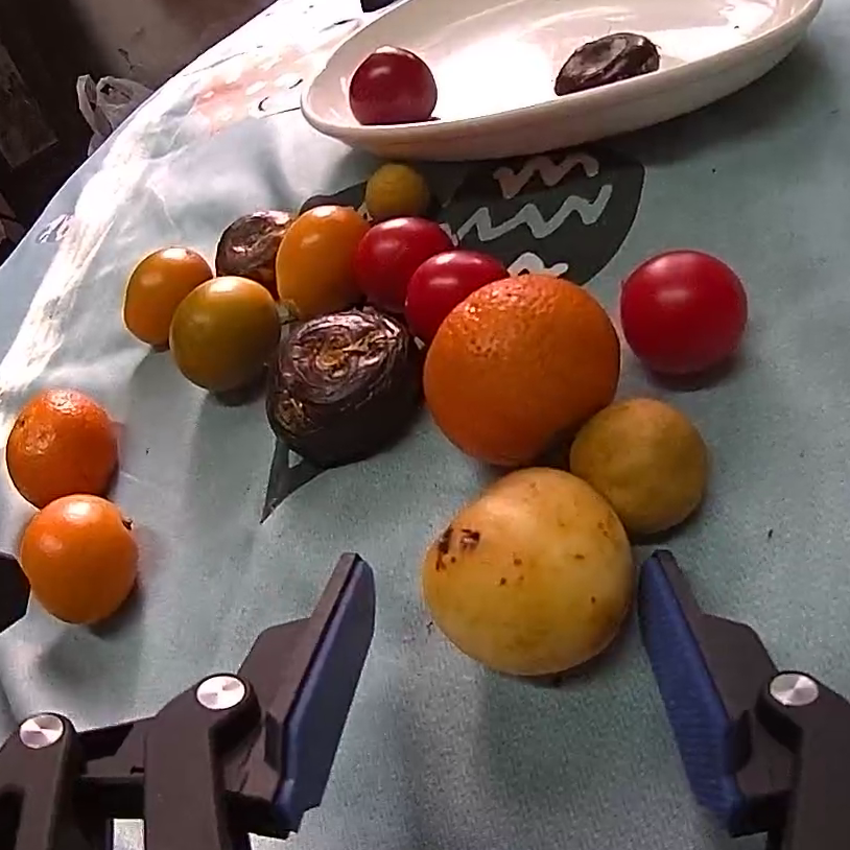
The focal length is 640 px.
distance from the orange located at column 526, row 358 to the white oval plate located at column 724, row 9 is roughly 26.3 centimetres
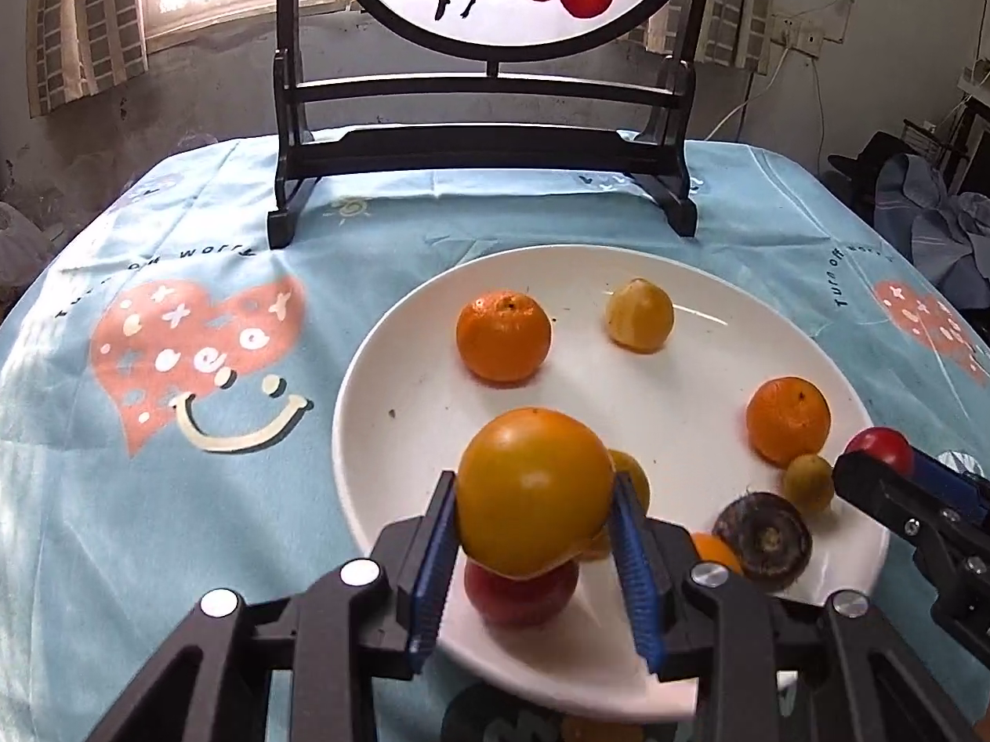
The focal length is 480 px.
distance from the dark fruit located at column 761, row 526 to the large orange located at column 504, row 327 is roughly 14.2 centimetres
